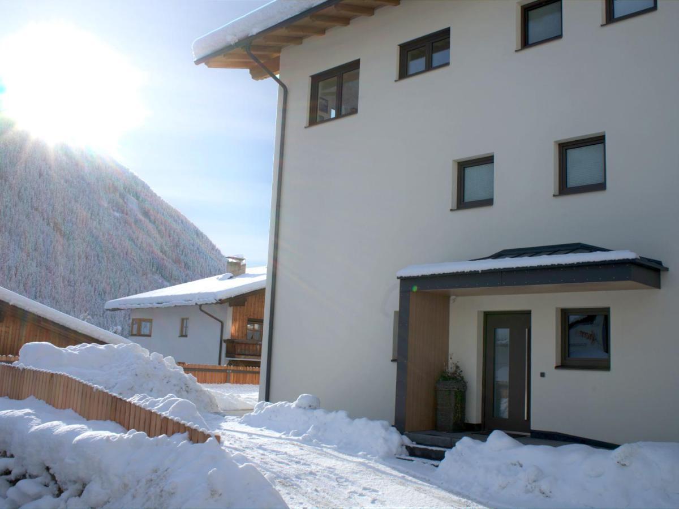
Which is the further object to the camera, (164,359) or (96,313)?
(96,313)

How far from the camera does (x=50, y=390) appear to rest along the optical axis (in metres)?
9.30

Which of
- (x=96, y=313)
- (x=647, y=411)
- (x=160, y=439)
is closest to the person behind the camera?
(x=160, y=439)

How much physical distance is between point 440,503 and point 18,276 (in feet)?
187

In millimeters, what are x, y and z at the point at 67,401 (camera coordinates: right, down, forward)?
(-3544, 1914, 8719)

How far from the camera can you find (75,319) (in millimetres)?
17766

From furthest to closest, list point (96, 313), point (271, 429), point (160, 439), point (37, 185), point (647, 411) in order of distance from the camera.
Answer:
point (37, 185) → point (96, 313) → point (271, 429) → point (647, 411) → point (160, 439)

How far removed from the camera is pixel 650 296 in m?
8.72

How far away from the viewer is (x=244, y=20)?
544 inches

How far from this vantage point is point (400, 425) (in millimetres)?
9867

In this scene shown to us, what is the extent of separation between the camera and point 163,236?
70812 mm

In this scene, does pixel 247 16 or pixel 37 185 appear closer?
pixel 247 16

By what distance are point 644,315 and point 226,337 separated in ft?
59.5

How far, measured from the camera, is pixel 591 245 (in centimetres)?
934

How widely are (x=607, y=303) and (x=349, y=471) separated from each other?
426cm

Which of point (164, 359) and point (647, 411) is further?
point (164, 359)

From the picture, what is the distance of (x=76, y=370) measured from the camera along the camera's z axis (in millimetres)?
12109

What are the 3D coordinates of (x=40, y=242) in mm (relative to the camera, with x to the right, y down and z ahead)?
(-26757, -1038, 59844)

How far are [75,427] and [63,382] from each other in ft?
5.82

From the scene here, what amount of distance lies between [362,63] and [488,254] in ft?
16.6

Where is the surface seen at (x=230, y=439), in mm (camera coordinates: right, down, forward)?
(-1541, 2613, 9461)

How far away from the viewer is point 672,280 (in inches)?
336

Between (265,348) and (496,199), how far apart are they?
5853 millimetres
